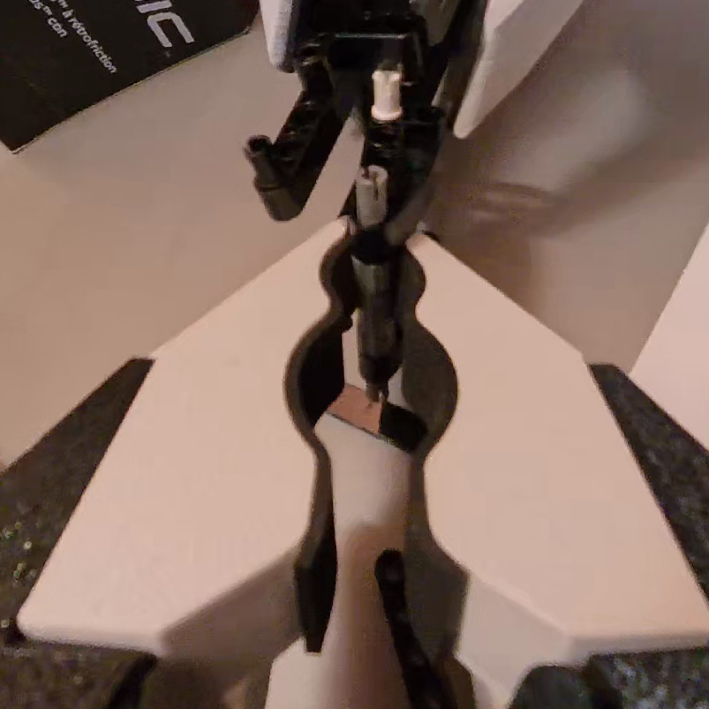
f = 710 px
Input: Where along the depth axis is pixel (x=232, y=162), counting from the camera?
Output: around 21.0 cm
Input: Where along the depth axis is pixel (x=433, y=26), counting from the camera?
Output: around 15.4 cm
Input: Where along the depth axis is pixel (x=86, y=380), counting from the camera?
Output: around 19.7 cm
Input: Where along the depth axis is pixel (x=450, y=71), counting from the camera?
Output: around 14.6 cm
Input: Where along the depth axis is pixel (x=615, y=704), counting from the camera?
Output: around 6.2 cm
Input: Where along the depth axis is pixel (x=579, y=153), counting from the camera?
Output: around 17.8 cm
